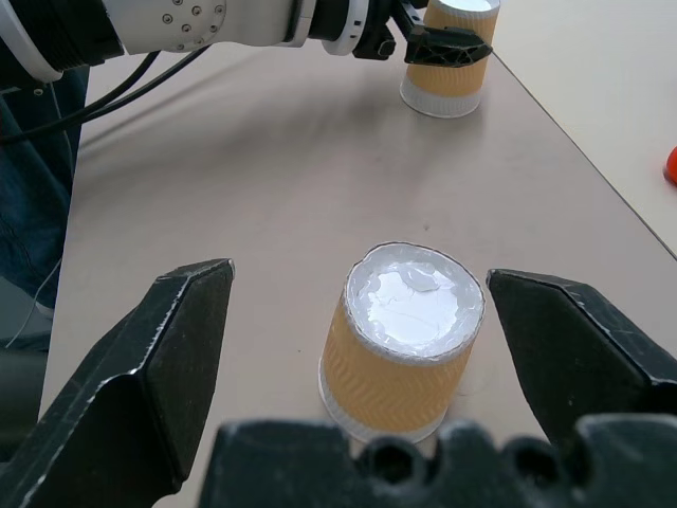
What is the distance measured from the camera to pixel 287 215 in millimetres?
288

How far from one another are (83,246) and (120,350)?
24.0 cm

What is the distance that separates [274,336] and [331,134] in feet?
0.593

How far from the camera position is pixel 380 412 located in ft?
0.566

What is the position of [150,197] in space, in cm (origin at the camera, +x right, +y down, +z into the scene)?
(-12.7, -3.9, 29.1)

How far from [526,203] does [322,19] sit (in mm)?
197

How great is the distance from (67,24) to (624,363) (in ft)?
0.950

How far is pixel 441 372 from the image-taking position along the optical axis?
15.5cm

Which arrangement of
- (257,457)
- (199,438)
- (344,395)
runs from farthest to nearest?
(344,395)
(199,438)
(257,457)

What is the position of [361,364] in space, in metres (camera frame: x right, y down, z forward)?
(0.011, 0.043, 0.161)

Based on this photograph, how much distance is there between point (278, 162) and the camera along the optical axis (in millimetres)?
318

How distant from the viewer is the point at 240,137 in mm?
331

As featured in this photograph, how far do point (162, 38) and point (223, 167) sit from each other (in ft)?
0.300

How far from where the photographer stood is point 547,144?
1.166 feet

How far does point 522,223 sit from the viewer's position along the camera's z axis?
29.8cm

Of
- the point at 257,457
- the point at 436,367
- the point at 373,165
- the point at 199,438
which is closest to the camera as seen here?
the point at 257,457

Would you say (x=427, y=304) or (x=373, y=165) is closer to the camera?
(x=427, y=304)

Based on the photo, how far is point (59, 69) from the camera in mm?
247

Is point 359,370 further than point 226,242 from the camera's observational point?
No

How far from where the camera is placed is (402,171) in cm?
32.1

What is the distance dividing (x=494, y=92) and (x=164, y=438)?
16.60 inches

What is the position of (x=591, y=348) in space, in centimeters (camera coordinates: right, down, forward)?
(4.2, 1.5, 6.7)

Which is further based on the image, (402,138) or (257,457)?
(402,138)
